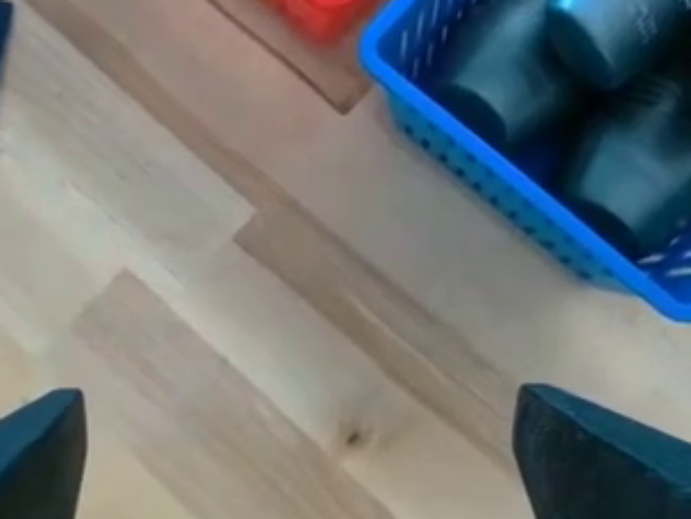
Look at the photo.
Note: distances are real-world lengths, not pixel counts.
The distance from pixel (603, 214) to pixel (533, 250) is 0.038 m.
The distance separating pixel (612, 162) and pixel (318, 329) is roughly 0.100 m.
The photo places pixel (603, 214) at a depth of 0.217 m.
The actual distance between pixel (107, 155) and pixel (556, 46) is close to 0.144 m.
